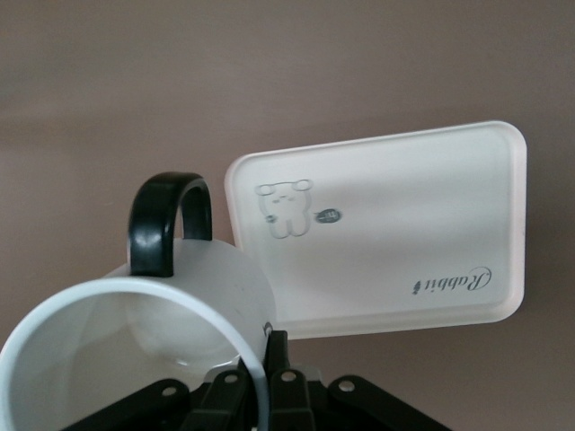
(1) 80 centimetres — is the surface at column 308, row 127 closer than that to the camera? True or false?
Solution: True
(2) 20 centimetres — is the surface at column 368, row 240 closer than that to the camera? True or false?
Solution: False
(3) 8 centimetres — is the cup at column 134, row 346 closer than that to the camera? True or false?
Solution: False
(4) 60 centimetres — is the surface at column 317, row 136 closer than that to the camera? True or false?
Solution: True
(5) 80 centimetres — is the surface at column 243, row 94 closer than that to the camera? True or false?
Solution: True
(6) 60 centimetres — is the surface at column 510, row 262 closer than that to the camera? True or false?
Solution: True
